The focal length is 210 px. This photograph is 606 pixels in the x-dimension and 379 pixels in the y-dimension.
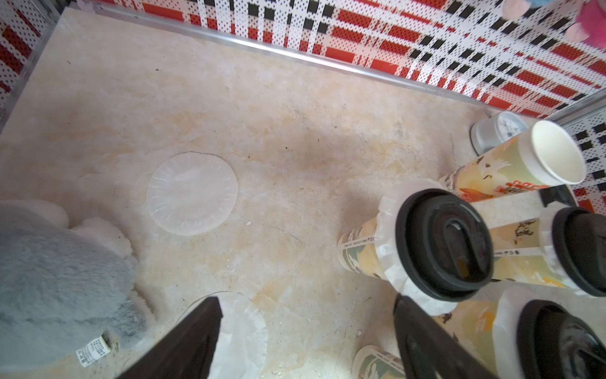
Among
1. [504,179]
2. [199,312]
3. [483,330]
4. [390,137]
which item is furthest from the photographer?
[390,137]

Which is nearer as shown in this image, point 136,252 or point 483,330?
point 483,330

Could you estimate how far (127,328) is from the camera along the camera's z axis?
0.728 feet

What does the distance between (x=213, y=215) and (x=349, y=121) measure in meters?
0.299

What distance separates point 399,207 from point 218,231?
0.244 meters

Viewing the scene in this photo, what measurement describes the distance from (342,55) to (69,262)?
55.0cm

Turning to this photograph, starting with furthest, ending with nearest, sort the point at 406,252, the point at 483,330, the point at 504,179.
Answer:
the point at 504,179 → the point at 483,330 → the point at 406,252

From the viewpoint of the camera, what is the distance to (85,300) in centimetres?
19.3

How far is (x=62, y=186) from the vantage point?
0.902ft

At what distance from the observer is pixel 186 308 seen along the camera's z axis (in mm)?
270

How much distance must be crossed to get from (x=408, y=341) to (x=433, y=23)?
0.549 m

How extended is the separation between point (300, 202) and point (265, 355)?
0.655 feet

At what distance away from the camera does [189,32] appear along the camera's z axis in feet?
1.330

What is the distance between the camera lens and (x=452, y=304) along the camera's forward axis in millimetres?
179

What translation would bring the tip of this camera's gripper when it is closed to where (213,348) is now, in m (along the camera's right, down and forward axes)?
(-0.040, 0.014, -0.004)

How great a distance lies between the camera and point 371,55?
49.7 centimetres

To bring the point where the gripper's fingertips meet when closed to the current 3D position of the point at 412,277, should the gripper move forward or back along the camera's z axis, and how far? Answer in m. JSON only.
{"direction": "forward", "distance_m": 0.075}

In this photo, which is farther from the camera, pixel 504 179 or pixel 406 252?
pixel 504 179

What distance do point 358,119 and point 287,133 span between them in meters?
0.153

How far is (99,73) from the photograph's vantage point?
1.086ft

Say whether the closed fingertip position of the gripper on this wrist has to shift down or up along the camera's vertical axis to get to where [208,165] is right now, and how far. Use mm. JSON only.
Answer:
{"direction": "up", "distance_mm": 82}

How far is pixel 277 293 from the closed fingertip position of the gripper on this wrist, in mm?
228

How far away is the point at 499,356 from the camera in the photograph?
176 millimetres

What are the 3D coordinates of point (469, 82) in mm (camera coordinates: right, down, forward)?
(428, -257, 558)

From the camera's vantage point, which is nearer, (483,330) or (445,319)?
(483,330)

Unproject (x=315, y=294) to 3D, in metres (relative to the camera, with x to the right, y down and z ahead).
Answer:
(0.014, 0.148, 0.313)

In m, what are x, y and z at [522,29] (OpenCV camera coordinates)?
(0.443, -0.302, 0.436)
